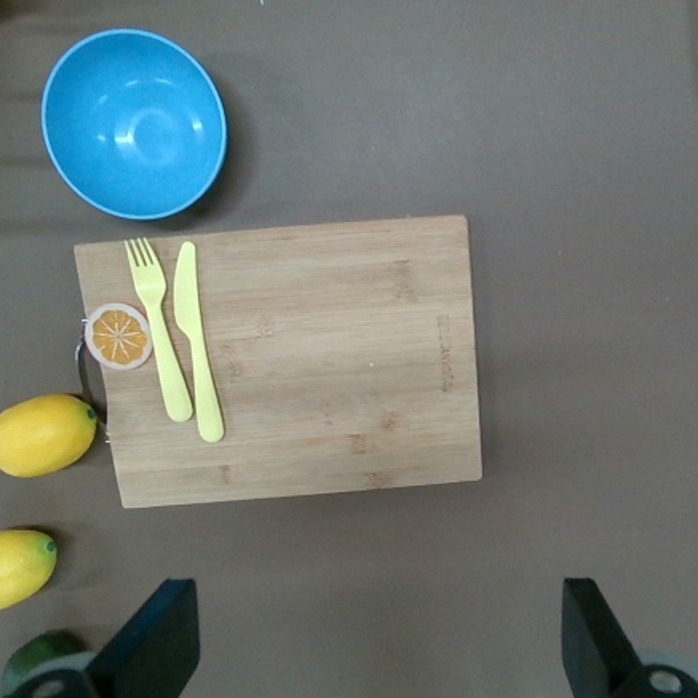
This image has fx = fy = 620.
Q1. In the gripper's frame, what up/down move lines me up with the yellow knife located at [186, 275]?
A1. 10.0 cm up

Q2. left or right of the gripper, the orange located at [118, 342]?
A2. left

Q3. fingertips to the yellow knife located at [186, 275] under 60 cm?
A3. yes

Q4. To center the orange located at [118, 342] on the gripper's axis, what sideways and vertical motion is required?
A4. 24.6 cm left / 4.4 cm up

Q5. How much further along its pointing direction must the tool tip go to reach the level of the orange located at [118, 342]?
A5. about 36.4 cm

